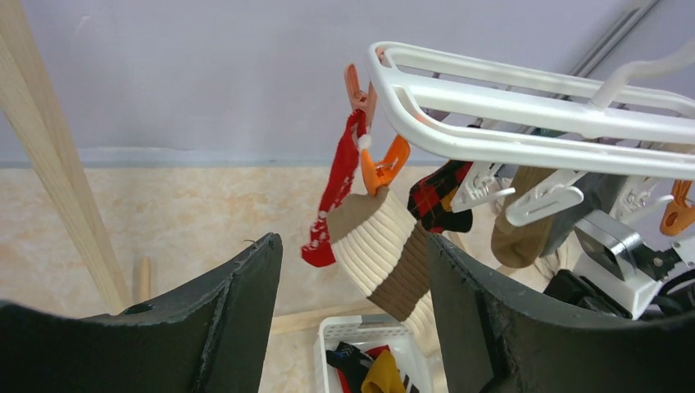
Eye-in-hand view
does the spot at pixel (647, 75) sit closer to the lens than the spot at pixel (415, 208) does Yes.
does the spot at pixel (528, 75) sit closer to the lens than the spot at pixel (29, 302) does Yes.
does the spot at pixel (258, 295) sit closer to the lens than the spot at pixel (114, 378) does No.
How distant is the spot at pixel (415, 208) from the spot at pixel (29, 302) (millimeters)? Just the number. 525
Between the spot at pixel (137, 177) and the spot at pixel (114, 378), how far is it (millimeters)? Just the number. 679
What's the z-distance of the spot at pixel (137, 177) from the camera (millimeters)? Just the number. 629
Can you measure the spot at pixel (647, 75) to the spot at pixel (528, 75) (millimeters)? Just the number. 83
